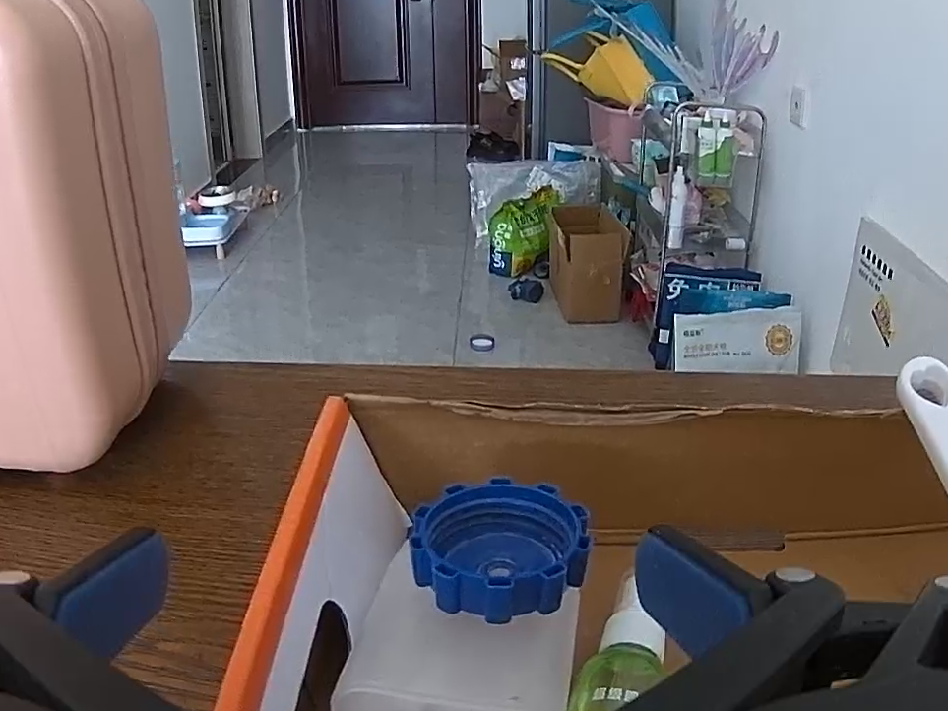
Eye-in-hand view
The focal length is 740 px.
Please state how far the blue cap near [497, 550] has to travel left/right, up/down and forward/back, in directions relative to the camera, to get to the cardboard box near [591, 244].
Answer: 19.7in to the right, 14.3in up, 71.2in forward.
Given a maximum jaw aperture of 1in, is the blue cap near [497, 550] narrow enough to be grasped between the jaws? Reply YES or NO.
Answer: NO.
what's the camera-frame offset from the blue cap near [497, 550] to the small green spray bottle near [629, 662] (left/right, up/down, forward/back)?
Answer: 1.7in to the right, 1.5in down, 0.1in back.
